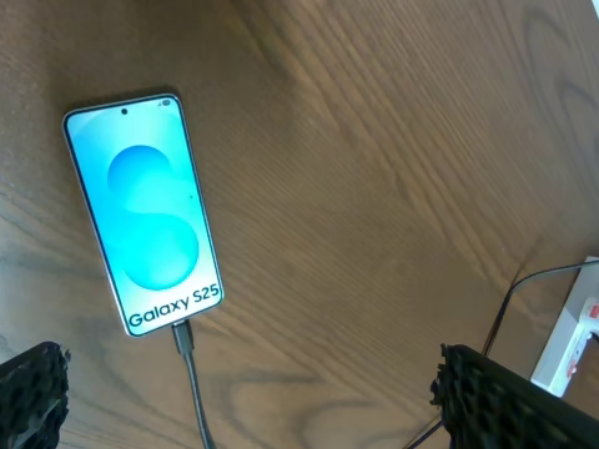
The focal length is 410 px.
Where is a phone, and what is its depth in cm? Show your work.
Position in the image: (129, 144)
Opposite edges: (118, 103), (173, 322)
Apparent span = √((173 - 118)² + (322 - 103)²) = 226 px
Real span ≈ 14.4 cm
Distance from the camera = focal length × real span / apparent span = 410 × 14.4 / 226 = 26.1 cm
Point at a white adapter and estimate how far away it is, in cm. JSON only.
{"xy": [587, 317], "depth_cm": 54.7}
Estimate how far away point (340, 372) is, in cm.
37.5
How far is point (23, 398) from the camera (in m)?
0.080
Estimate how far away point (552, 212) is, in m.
0.518
